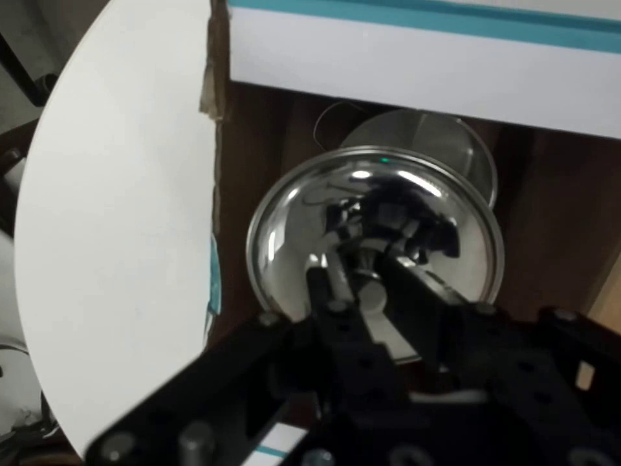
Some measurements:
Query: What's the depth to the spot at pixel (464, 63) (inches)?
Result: 6.4
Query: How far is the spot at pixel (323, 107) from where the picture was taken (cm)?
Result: 33.6
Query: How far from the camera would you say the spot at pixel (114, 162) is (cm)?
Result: 38.4
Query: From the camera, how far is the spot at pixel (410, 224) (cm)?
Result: 16.7
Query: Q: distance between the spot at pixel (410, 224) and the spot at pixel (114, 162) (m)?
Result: 0.298
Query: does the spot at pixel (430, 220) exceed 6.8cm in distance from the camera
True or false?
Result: true
